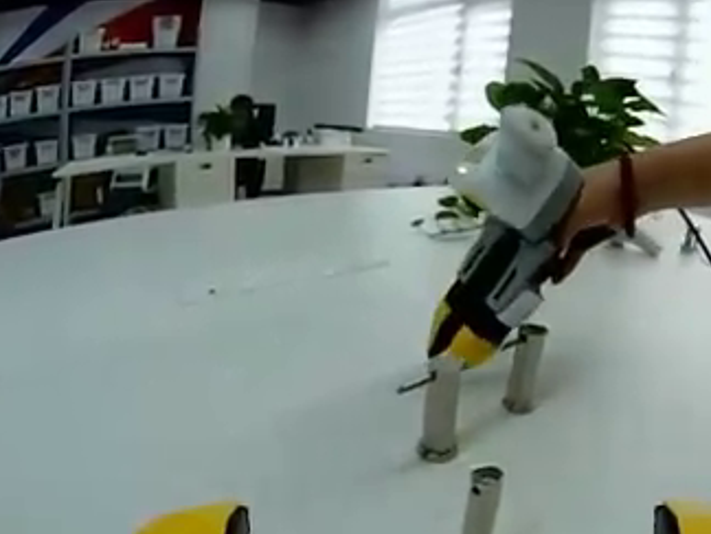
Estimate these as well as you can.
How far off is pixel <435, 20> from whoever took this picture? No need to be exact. 3.57m
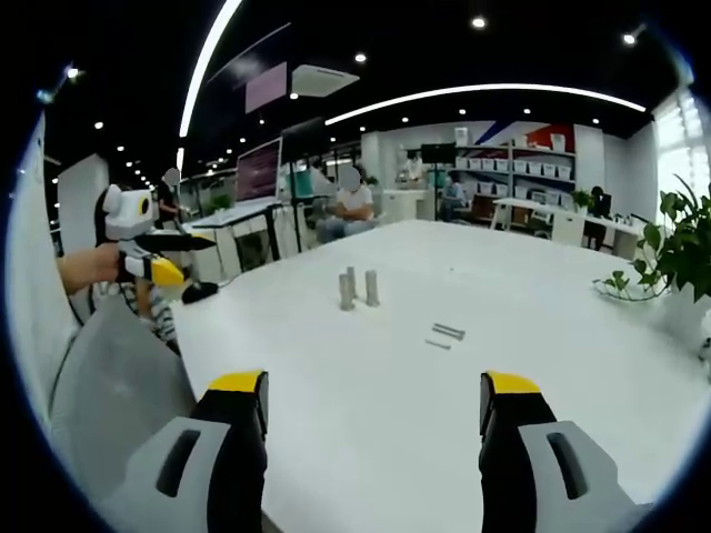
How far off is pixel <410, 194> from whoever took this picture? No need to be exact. 3.61m
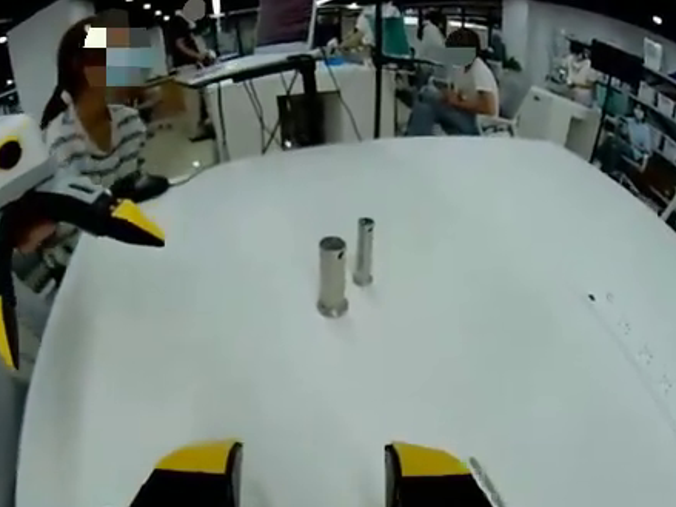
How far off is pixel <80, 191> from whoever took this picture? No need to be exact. 0.19m
